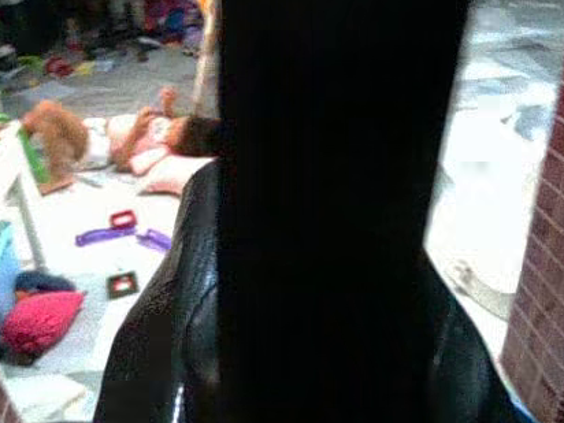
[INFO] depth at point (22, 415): 99.5 centimetres
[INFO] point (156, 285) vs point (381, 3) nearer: Point (381, 3)
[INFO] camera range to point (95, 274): 131.7 centimetres
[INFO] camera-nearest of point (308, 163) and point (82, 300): Point (308, 163)
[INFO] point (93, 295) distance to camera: 125.7 centimetres
